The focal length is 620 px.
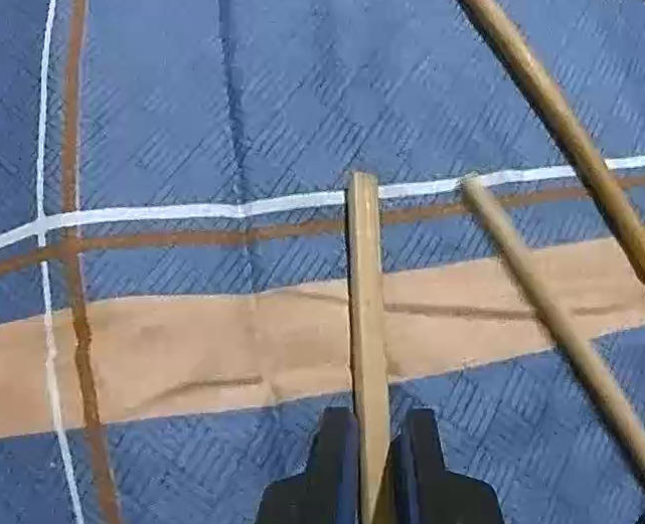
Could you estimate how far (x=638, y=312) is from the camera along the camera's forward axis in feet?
0.447

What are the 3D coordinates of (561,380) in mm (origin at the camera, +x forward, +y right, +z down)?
(129, 53, 27)

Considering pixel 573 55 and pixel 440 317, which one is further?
pixel 573 55

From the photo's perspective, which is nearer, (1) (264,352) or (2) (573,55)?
(1) (264,352)

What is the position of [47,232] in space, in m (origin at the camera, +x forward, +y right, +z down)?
(0.125, -0.060, -0.006)

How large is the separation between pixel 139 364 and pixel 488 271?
7.8 centimetres

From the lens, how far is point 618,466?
124 millimetres

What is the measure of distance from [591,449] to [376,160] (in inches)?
3.24

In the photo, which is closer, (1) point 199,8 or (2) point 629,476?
(2) point 629,476

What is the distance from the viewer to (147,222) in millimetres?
129

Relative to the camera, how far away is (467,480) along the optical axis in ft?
0.320

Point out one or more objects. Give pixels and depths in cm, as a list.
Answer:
- long pale wooden chopstick [365, 282]: 12.9 cm

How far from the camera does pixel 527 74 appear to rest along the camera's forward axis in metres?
0.154

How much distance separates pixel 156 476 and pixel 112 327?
3.1 centimetres

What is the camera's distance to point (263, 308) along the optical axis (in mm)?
126

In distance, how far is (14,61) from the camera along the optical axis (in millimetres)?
137

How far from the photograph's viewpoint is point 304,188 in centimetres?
13.6

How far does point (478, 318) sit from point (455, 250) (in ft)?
0.053
